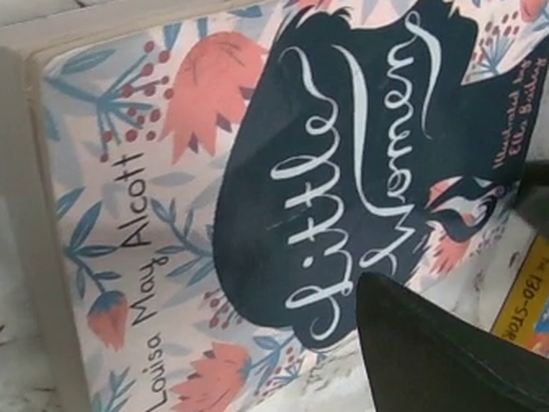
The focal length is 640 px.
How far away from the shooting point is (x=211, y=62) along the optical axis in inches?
5.32

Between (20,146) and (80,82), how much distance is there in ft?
0.067

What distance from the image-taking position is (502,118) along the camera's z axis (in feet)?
0.788

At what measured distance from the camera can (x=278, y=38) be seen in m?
0.146

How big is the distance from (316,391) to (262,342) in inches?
3.43

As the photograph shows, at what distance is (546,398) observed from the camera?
0.080 meters

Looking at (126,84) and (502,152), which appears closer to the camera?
(126,84)

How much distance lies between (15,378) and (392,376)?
0.099 metres

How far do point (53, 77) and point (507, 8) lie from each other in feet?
0.508

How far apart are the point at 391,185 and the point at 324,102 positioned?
0.051 metres

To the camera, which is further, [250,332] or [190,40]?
[250,332]

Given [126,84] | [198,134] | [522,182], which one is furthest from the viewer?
[522,182]

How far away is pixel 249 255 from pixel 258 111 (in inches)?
1.62

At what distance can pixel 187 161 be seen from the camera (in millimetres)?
143

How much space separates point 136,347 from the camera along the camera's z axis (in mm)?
155

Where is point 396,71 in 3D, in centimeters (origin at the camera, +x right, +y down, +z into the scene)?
(3.3, -3.8, 18.4)

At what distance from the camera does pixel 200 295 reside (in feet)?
0.541

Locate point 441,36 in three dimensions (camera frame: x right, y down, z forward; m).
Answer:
(0.048, -0.049, 0.192)

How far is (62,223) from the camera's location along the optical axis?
12.5cm

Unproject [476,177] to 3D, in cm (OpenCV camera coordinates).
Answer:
(7.3, -1.1, 24.6)

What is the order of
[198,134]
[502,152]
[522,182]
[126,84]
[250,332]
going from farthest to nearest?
[522,182], [502,152], [250,332], [198,134], [126,84]

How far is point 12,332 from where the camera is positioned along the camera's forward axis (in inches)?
6.18
